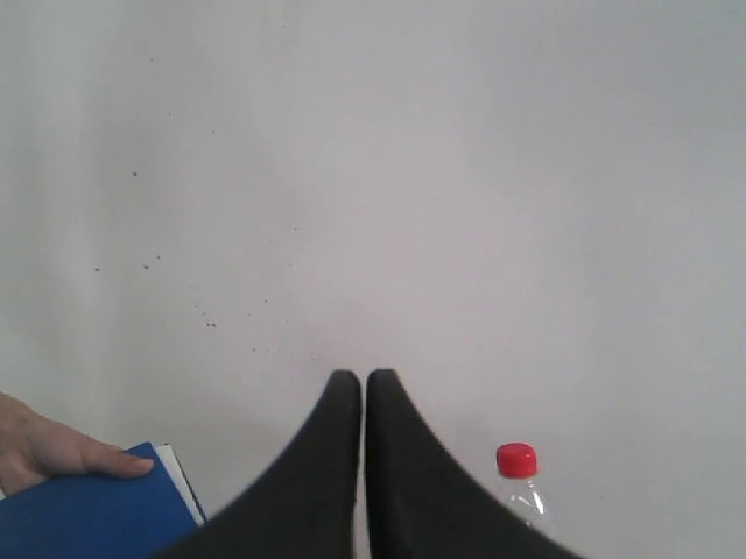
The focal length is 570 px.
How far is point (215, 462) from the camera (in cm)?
77.9
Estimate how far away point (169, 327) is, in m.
0.787
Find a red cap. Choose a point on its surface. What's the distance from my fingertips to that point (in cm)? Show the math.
Where the fingertips would meet: at (368, 409), depth ≈ 12.0 cm
Red cap: at (516, 457), depth ≈ 47.8 cm
Ahead = object depth − fingertip depth = 47.8 − 12.0 = 35.8 cm
Right of the fingertips ≈ 12.1 cm
Down from the fingertips ≈ 13.4 cm
Total distance = √(ahead² + right² + down²) = √(35.8² + 12.1² + 13.4²) = 40.1 cm
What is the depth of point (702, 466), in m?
0.607
